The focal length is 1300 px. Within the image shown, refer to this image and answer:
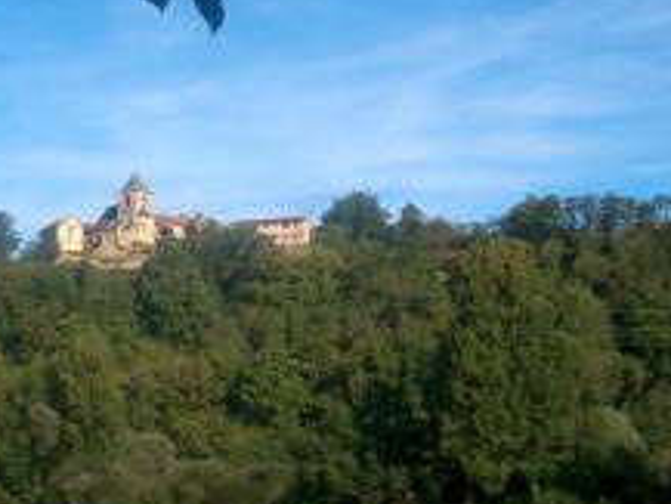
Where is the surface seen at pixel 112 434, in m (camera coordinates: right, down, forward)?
(-8.48, 6.93, 49.37)

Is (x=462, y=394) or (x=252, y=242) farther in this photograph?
(x=252, y=242)

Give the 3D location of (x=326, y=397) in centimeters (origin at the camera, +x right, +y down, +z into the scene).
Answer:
(-35, 490, 4447)

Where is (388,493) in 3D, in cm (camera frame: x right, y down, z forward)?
(158, 745, 4106)

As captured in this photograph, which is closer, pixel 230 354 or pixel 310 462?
pixel 310 462

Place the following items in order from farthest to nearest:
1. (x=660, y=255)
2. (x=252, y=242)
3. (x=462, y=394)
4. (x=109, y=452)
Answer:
(x=252, y=242) → (x=660, y=255) → (x=109, y=452) → (x=462, y=394)

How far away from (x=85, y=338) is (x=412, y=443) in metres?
15.4

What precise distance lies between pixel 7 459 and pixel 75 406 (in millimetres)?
3432

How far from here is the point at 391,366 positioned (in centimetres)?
4262

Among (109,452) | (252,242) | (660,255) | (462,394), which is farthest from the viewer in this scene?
(252,242)

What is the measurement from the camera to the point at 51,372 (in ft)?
165

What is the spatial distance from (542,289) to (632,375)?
976cm

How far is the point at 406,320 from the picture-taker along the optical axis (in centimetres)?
5590

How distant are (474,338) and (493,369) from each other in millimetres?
1304

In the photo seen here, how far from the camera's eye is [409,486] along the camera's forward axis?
41075 millimetres

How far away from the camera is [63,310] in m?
64.9

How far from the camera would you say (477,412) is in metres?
39.7

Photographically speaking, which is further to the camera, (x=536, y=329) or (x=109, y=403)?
(x=109, y=403)

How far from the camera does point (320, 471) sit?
41992 mm

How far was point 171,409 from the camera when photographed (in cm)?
5154

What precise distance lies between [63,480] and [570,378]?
18.8 m

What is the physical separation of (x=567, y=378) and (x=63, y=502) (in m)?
19.0

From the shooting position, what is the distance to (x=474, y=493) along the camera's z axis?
4061 cm
